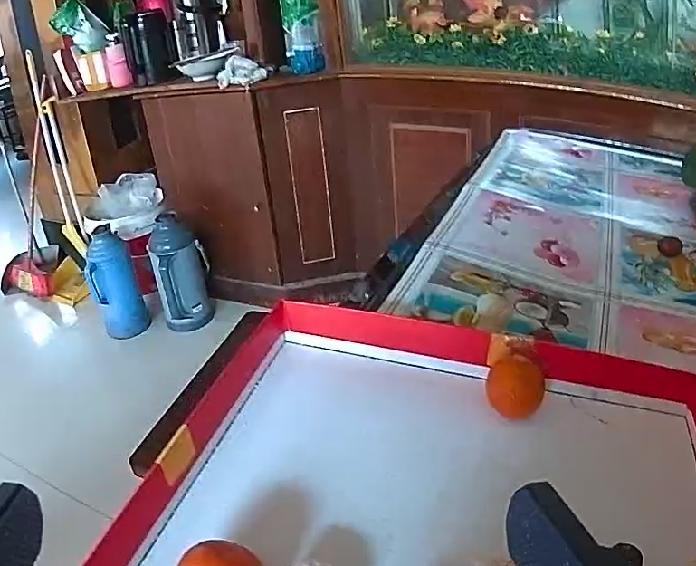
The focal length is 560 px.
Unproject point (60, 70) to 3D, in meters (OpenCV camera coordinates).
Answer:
(-0.955, -0.756, 1.629)

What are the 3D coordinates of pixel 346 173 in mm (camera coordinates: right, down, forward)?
(-1, -317, 1598)

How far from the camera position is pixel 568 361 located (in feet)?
0.95

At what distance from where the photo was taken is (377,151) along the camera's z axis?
1.52 meters

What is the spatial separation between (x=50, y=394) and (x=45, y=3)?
4.405 feet

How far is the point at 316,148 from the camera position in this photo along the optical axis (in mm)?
1536

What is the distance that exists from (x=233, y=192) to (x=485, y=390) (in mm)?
1395

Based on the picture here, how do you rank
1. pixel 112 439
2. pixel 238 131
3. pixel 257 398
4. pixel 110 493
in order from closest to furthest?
pixel 257 398
pixel 110 493
pixel 112 439
pixel 238 131

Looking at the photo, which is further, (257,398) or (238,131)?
(238,131)

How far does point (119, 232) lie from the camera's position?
165.8 cm

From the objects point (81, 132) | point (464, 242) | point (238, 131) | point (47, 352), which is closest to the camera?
point (464, 242)

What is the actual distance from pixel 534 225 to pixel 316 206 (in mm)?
1169

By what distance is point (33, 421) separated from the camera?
1.32 meters

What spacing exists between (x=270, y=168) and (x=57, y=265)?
3.468ft

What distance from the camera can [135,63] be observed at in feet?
4.88

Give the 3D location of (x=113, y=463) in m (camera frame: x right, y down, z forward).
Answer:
(-0.557, 0.430, 1.200)

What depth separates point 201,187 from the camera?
162.6 cm

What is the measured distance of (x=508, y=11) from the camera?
1.25 meters

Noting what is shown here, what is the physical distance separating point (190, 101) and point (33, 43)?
31.99 inches

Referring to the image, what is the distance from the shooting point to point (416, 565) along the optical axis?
0.662ft

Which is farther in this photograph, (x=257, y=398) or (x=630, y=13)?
(x=630, y=13)

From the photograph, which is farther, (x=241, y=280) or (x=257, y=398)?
(x=241, y=280)

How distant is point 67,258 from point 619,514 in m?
2.20
